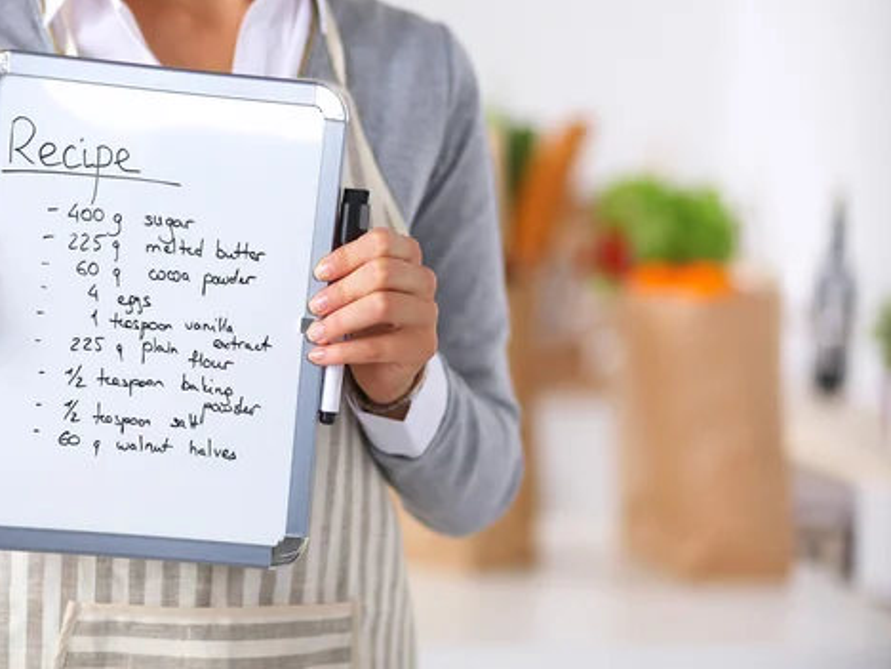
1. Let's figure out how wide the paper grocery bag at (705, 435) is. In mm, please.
about 177 millimetres
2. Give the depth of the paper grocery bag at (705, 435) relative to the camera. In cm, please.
about 238.1 centimetres
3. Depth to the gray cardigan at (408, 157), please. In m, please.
about 1.635 metres
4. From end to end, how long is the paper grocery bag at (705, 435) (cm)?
about 31.9 centimetres
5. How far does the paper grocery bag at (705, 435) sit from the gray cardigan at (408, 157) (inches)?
about 34.3 inches
